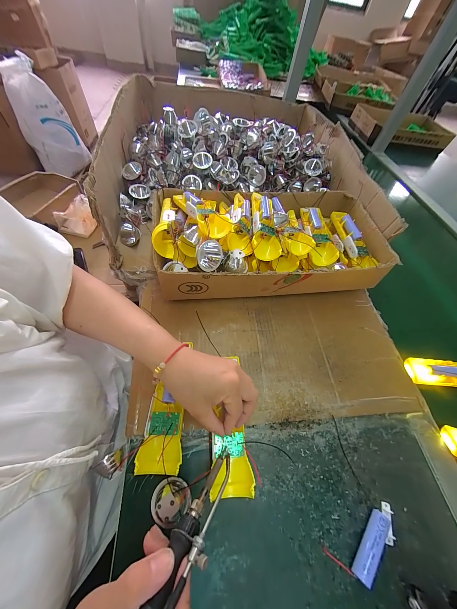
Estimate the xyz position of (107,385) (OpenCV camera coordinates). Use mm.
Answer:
(-194, 130, 344)

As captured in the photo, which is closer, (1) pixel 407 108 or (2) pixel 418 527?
(2) pixel 418 527

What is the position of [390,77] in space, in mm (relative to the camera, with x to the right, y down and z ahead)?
(801, -1122, 1057)

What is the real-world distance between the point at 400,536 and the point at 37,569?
34.7 cm

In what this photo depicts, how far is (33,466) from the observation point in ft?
0.53

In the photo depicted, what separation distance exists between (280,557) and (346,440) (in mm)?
148

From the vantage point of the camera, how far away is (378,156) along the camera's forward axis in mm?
734

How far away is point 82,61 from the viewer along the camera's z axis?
1.57 m

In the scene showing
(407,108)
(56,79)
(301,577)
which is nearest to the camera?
(301,577)

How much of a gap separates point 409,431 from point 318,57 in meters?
1.50

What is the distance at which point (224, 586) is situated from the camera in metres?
0.22

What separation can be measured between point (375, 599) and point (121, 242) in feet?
1.86

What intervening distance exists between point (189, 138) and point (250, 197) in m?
0.19

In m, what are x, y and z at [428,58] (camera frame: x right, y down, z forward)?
(0.541, -0.667, 0.580)

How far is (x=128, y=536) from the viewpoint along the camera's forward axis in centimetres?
21.7

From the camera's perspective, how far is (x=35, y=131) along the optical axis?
0.98 meters

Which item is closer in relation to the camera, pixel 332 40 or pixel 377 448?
pixel 377 448

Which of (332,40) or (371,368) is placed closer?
(371,368)

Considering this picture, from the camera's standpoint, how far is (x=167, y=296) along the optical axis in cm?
35.1

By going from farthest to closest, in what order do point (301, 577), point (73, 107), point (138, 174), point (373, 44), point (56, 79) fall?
point (373, 44), point (73, 107), point (56, 79), point (138, 174), point (301, 577)

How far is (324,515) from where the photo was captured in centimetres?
24.8

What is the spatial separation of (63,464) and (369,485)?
33.6cm

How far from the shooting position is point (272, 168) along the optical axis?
1.682 feet
